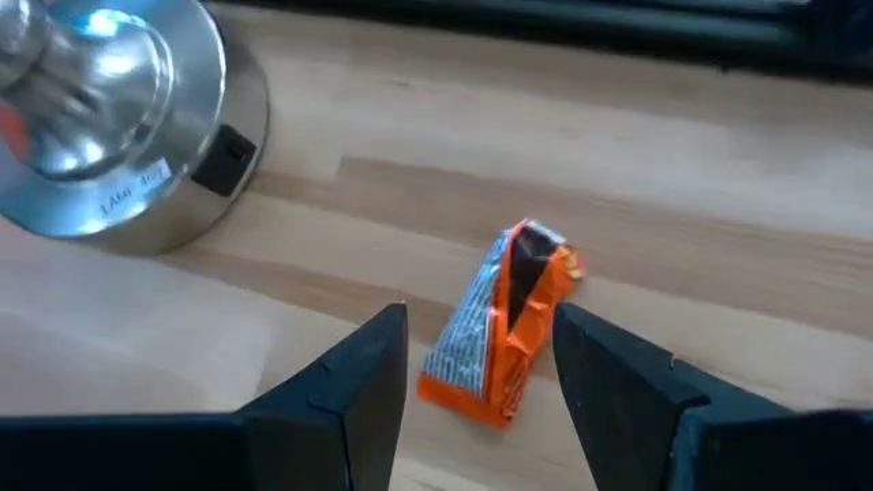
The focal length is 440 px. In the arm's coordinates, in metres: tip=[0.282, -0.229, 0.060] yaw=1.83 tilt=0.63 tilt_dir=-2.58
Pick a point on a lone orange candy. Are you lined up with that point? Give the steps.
Lone orange candy: at (498, 328)
Spot straight below the gripper: (506, 331)
Error right in the image ≈ -0.003 m
Error up in the image ≈ 0.001 m
Image right, in the arm's axes = (cos(yaw), sin(yaw)) = (cos(1.83), sin(1.83)) = (-0.256, 0.967)
Image up, in the arm's axes = (-sin(yaw), cos(yaw)) = (-0.967, -0.256)
Move = error right × image right + error up × image up = -0.003 × (-0.256, 0.967) + 0.001 × (-0.967, -0.256) = (0.000, -0.003) m
Target = tip + move = (0.282, -0.229) + (0.000, -0.003) = (0.282, -0.232) m
Distance to move = √(0.000² + (-0.003)²) = 0.003 m
Lined up (within 0.02 m)? 0.003 < 0.02, so yes
